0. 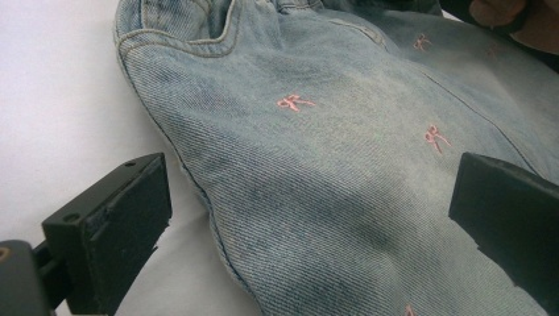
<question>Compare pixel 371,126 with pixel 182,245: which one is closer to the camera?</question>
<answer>pixel 182,245</answer>
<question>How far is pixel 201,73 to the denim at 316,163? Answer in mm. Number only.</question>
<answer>58</answer>
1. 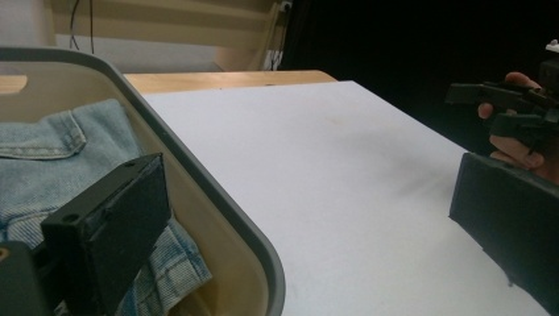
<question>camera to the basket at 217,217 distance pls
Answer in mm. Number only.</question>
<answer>162</answer>
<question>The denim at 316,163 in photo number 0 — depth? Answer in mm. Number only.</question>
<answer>111</answer>
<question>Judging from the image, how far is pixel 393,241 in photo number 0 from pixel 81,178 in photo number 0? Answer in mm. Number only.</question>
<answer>124</answer>
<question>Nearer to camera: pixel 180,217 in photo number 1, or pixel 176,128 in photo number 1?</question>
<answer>pixel 180,217 in photo number 1</answer>
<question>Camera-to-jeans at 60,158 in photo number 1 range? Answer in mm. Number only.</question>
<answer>184</answer>
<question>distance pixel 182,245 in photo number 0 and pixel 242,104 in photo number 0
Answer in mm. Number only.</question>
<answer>60</answer>
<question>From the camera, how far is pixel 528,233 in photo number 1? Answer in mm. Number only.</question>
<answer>69</answer>
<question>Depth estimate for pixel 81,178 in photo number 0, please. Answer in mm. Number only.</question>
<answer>116</answer>
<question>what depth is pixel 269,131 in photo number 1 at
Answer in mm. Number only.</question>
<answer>413</answer>
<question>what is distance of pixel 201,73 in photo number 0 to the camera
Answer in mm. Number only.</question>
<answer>112</answer>
